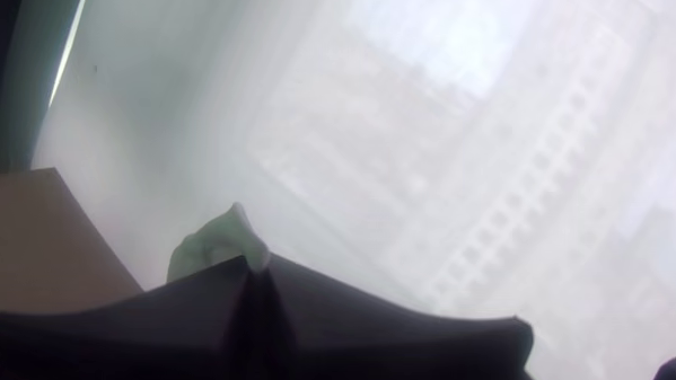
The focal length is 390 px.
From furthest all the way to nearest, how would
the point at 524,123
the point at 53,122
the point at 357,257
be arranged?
1. the point at 53,122
2. the point at 357,257
3. the point at 524,123

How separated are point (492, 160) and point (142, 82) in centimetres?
66.6

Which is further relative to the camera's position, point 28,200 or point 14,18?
point 14,18

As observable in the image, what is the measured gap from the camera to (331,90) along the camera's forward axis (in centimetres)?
55.4

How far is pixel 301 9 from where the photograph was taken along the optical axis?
54.9 cm

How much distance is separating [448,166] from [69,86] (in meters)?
0.95

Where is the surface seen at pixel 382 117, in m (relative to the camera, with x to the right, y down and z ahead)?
(0.063, -0.099, 0.531)

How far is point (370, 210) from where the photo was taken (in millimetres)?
559

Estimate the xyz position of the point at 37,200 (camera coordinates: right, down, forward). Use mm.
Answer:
(-560, 30, 572)

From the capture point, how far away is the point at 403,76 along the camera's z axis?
20.13 inches

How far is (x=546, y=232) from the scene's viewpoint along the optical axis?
46.9 centimetres

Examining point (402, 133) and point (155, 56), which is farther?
point (155, 56)

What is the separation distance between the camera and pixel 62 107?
0.86 m

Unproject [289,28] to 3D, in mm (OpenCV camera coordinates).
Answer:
(-69, -250, 562)

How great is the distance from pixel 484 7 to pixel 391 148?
238 mm

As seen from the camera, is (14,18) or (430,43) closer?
(430,43)

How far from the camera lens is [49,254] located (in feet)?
1.66

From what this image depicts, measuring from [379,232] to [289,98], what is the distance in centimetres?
24.3

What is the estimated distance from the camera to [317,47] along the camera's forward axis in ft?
1.81

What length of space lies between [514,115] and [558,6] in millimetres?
166

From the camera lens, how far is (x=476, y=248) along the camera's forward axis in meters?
0.51

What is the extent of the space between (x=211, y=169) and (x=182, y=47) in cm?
24.1

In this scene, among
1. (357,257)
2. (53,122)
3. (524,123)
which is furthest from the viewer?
(53,122)
